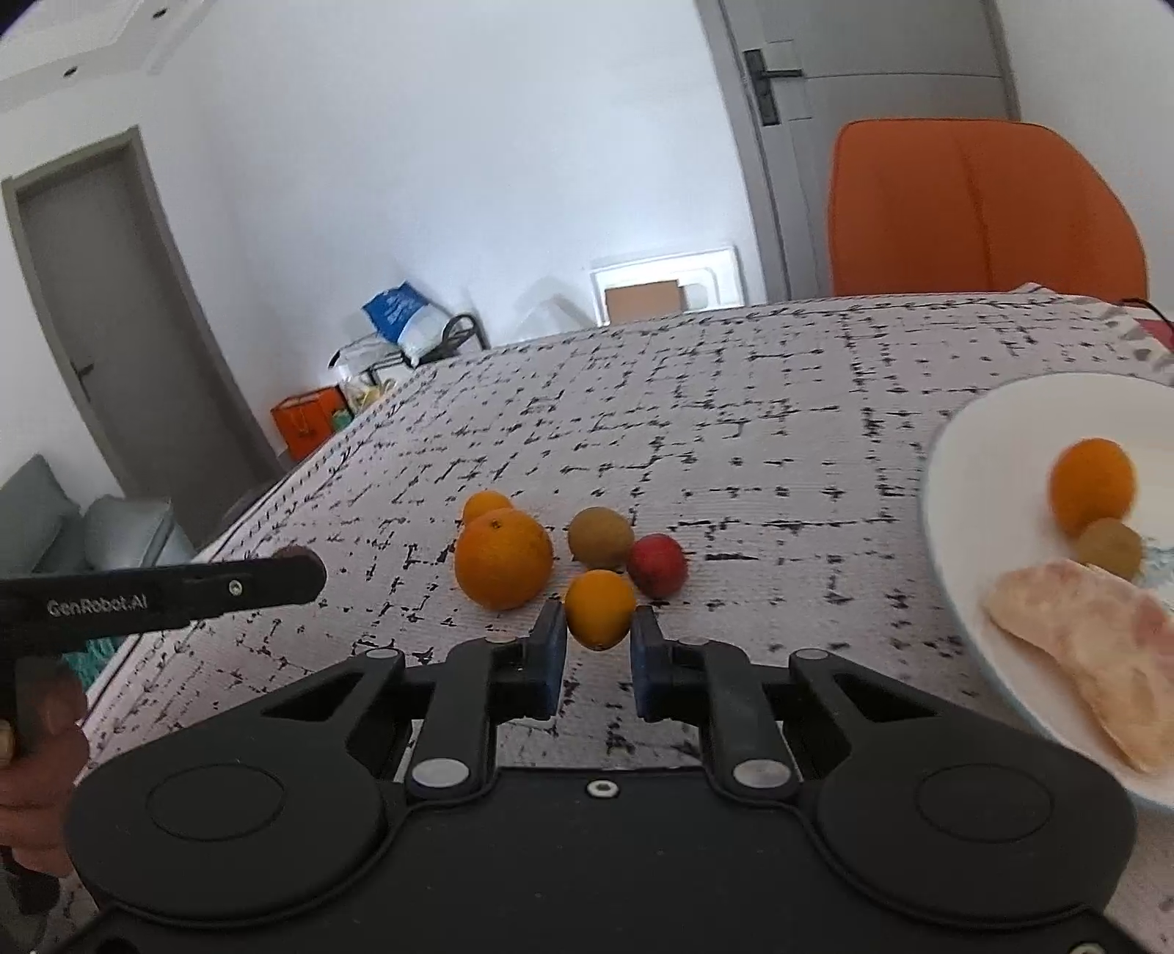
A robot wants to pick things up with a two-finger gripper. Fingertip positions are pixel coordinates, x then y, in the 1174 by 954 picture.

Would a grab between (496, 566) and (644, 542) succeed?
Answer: No

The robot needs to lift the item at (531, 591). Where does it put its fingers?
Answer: [[445, 583], [583, 575]]

